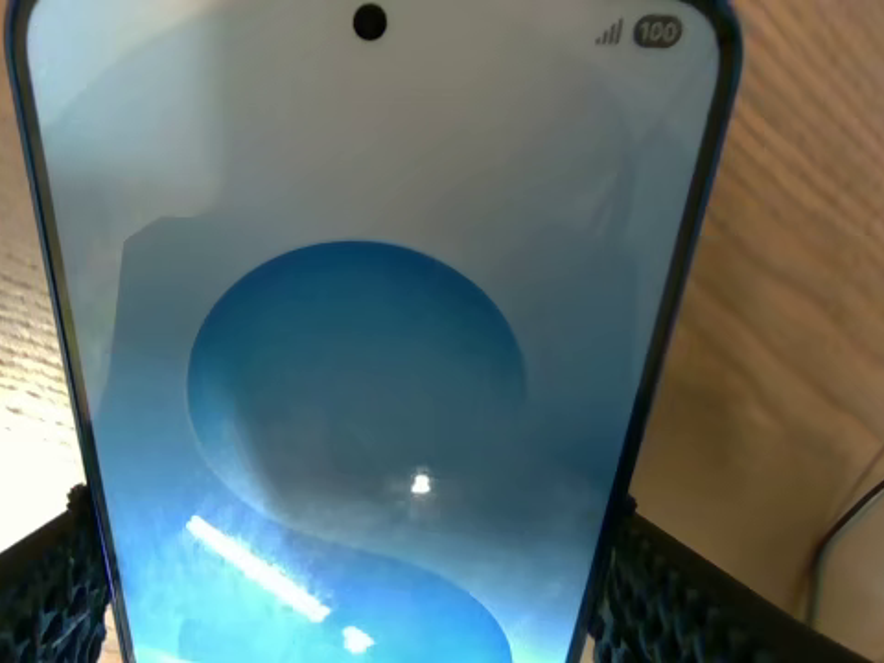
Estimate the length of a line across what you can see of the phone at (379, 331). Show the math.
Real size ≈ 7.9 cm
Opposite edges: (59, 331), (667, 331)
Size in pixels = 667 - 59 = 608 px
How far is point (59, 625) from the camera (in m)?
0.08
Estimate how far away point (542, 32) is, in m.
0.06
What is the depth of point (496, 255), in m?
0.07
